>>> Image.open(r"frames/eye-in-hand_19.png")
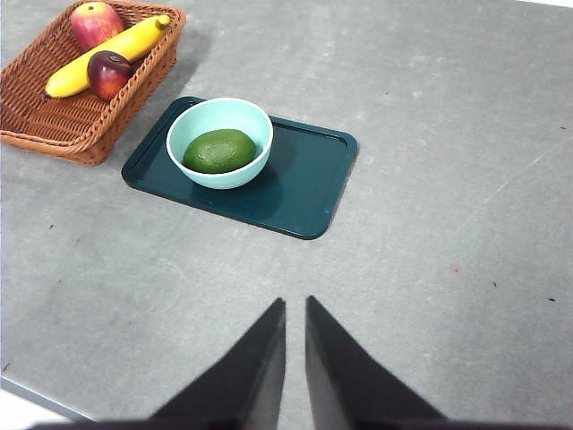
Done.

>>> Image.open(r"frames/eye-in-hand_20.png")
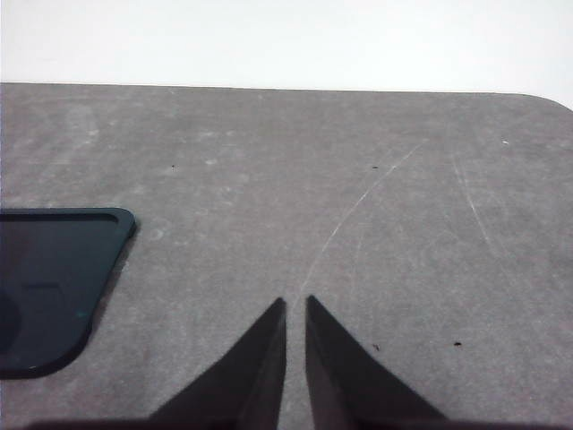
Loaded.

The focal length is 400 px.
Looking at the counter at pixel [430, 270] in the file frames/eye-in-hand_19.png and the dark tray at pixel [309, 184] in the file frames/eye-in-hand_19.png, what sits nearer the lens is the counter.
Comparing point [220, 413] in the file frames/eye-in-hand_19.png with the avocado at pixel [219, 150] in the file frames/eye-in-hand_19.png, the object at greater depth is the avocado at pixel [219, 150] in the file frames/eye-in-hand_19.png.
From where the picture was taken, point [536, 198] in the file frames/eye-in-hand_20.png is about 0.422 m away.
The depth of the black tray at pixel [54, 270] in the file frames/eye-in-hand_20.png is 0.294 m.
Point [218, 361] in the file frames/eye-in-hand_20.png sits 0.085 m from the camera.
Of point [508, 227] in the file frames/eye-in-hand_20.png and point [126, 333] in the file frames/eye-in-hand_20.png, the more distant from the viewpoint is point [508, 227] in the file frames/eye-in-hand_20.png.
